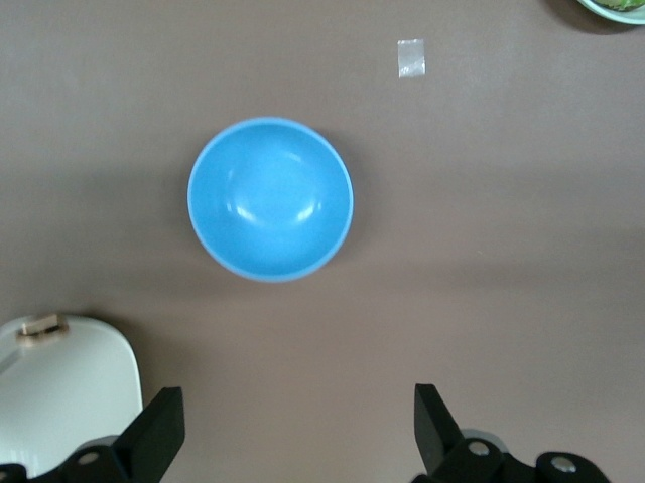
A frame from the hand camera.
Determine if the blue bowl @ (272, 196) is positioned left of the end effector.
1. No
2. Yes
2
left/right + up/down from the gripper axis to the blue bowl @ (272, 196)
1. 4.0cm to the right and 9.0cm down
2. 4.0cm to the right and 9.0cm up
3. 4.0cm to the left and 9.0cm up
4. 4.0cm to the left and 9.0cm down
3
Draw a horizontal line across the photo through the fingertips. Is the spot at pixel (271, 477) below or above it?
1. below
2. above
1
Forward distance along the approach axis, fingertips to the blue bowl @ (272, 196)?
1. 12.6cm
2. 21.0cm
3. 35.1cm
2
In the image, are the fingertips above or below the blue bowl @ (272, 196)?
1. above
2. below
2
